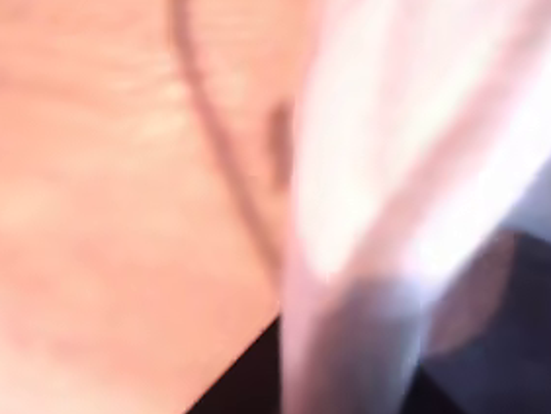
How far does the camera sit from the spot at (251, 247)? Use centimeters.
17.8 cm.
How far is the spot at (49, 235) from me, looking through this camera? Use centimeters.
18.8 cm.
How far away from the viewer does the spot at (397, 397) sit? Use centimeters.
10.1 cm.
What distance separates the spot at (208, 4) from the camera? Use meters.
0.165 m.
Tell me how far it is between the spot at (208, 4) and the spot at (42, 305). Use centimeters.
7.6 cm.
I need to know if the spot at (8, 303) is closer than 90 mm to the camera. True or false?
False.
